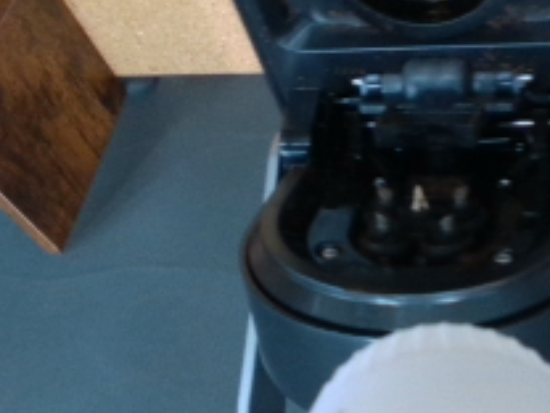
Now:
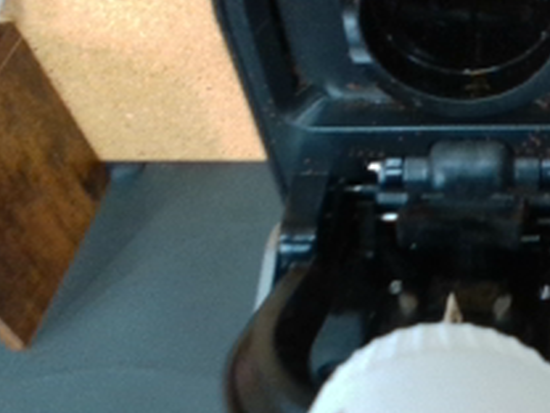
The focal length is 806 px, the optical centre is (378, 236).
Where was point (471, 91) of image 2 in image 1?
[434, 16]
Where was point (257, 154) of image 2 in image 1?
[261, 69]
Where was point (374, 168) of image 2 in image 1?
[356, 83]
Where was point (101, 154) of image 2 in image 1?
[117, 70]
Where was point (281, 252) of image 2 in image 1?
[282, 156]
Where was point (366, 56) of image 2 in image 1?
out of view
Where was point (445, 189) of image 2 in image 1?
[417, 100]
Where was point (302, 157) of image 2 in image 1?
[296, 75]
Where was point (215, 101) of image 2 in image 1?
[221, 16]
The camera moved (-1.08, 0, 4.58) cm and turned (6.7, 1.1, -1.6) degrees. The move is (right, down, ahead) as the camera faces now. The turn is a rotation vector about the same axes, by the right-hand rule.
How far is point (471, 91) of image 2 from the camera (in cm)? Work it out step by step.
In image 1: (434, 16)
Lens distortion: small
Corrected for the turn = (434, 16) rotated by (-6.7, -1.1, 1.6) degrees = (422, 116)
Parallax in x = 422 - 471 = -49 px
Pixels from centre = 422 - 378 = 44 px
Depth = (focal length × move right - pixels from centre × move ahead) / parallax = (806 × (-1.08) - 44 × 4.58) / (-49) = (-870.48 - 201.52) / (-49) = -1072 / (-49) = 21.9 cm
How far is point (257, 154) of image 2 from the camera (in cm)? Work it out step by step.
In image 1: (261, 69)
Lens distortion: small
Corrected for the turn = (261, 69) rotated by (-6.7, -1.1, 1.6) degrees = (251, 162)
Parallax in y = 162 - 154 = 8 px, too small to triangulate
Depth by eye ≈ 64.9 cm
